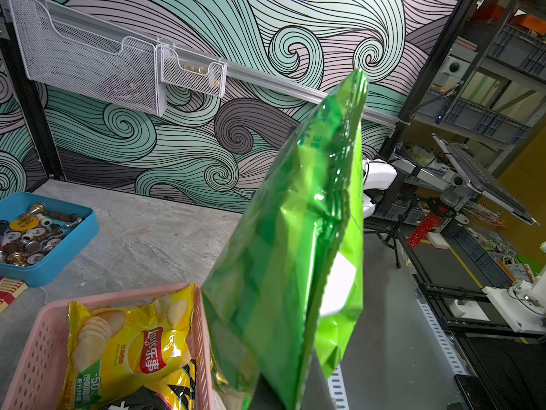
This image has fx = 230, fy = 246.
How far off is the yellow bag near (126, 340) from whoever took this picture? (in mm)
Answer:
It's 400 millimetres away.
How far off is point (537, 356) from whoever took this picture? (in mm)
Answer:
It's 570 millimetres away.
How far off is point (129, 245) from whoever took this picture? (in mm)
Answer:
It's 646 millimetres away.
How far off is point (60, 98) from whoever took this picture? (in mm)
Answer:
It's 663 millimetres away.
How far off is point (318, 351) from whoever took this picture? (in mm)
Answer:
It's 77 millimetres away.
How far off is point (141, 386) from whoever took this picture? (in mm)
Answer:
It's 364 millimetres away.
